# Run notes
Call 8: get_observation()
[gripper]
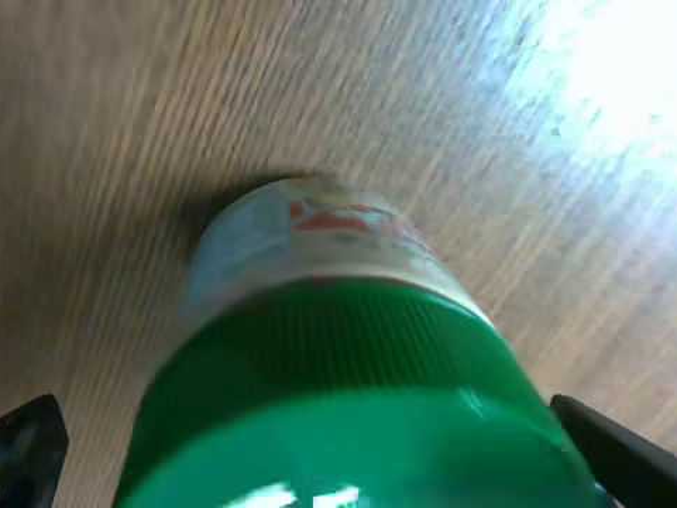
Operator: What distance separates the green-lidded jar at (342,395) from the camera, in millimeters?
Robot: 47 millimetres
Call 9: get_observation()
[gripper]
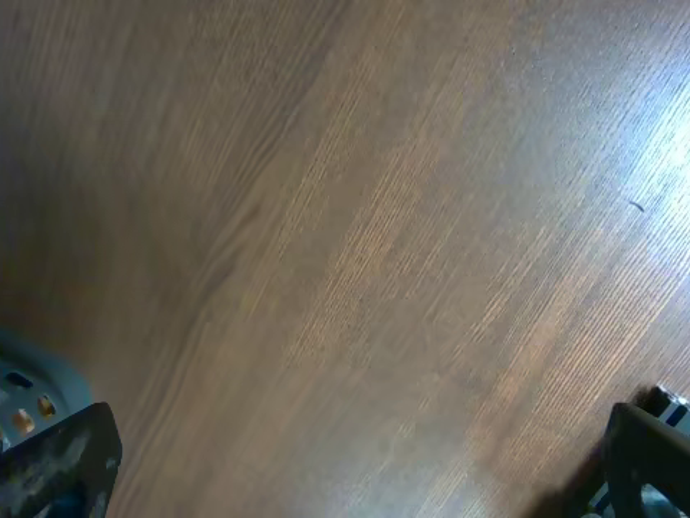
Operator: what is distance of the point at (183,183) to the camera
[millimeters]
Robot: 353 millimetres
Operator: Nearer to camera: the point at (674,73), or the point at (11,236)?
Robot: the point at (674,73)
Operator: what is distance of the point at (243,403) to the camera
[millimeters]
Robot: 391 millimetres
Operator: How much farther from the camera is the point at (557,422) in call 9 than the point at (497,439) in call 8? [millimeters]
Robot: 297 millimetres
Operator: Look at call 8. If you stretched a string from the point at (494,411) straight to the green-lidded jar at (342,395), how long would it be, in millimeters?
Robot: 17 millimetres
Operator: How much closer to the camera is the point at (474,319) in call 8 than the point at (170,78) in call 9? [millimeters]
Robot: 268 millimetres
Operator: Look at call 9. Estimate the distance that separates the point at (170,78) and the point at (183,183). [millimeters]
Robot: 74 millimetres
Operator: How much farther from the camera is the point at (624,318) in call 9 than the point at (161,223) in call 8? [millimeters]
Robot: 200 millimetres
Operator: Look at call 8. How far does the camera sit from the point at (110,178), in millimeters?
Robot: 114 millimetres
